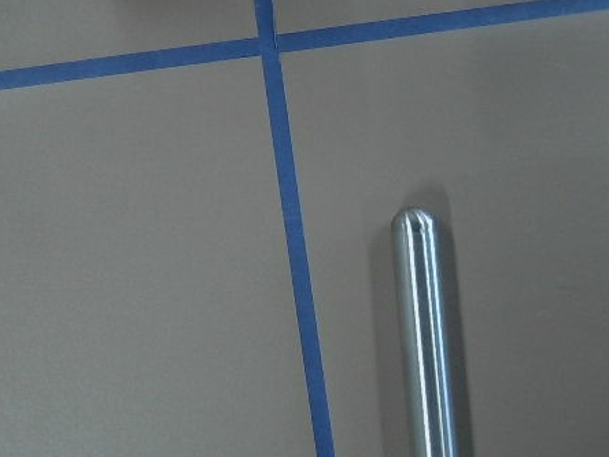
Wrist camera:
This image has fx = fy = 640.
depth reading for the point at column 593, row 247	14in
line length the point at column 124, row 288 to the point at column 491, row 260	8in
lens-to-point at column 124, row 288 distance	14in
